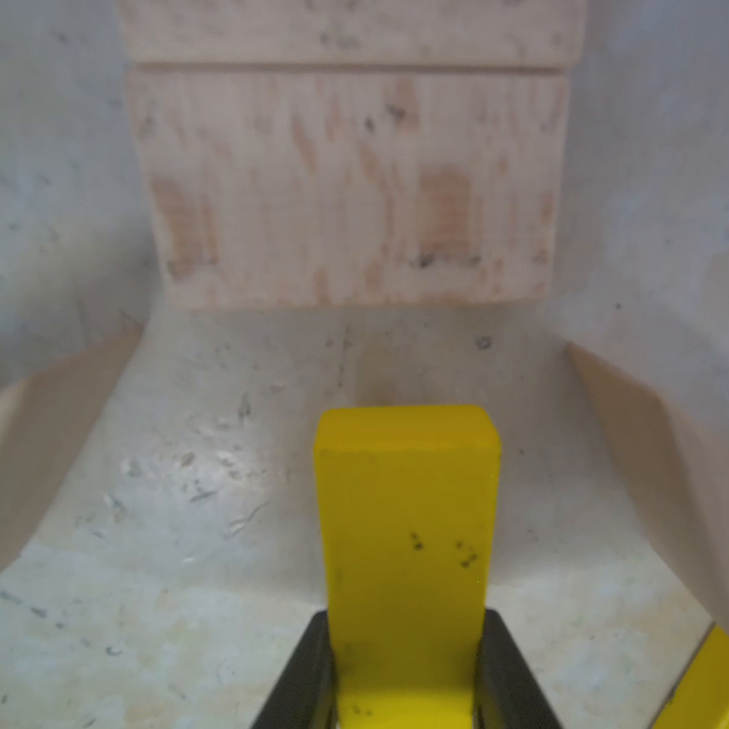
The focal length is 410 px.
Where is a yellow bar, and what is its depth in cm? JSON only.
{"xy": [383, 601], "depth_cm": 7.1}
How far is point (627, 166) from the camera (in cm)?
7.2
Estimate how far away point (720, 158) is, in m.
0.073
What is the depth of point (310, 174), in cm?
5.6
